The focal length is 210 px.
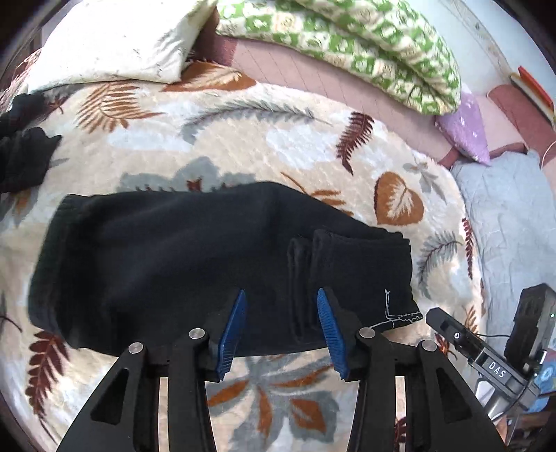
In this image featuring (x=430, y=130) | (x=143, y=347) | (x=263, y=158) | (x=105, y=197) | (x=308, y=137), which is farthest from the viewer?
(x=430, y=130)

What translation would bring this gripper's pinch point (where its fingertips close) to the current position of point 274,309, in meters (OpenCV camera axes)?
(-0.005, 0.028, 0.047)

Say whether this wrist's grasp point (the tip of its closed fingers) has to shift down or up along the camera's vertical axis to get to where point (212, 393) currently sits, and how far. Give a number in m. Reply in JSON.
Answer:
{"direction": "down", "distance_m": 0.100}

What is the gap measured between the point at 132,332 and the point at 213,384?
0.08 meters

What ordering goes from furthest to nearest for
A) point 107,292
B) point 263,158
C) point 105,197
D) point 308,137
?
point 308,137, point 263,158, point 105,197, point 107,292

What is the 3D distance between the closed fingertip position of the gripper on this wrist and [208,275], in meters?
0.07

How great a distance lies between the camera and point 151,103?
23.4 cm

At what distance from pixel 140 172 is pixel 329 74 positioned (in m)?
0.41

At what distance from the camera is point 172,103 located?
0.813 ft

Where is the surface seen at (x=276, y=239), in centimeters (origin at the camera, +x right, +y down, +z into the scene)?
(-0.4, 0.3, 20.0)

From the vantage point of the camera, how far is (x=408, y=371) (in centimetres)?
6.2

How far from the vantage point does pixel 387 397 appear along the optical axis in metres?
0.04

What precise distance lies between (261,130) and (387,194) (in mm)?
232

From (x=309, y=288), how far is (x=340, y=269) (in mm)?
35

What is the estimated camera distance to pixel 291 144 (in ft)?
0.96

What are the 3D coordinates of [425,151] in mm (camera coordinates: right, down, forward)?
(438, -257, 504)

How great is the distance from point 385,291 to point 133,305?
0.786 ft

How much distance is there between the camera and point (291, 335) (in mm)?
174

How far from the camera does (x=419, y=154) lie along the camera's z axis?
1.581 ft

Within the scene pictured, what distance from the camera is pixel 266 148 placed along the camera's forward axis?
0.889 ft

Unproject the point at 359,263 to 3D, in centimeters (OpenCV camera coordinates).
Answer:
(7.9, 2.7, 20.5)

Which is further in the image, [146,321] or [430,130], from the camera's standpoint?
[430,130]

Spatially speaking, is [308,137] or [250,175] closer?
[250,175]

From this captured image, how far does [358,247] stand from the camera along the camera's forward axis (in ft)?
0.68

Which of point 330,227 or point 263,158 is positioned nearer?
point 330,227

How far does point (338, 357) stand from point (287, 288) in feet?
0.38

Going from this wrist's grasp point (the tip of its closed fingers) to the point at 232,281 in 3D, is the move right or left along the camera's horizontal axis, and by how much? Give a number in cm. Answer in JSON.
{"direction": "left", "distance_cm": 4.0}
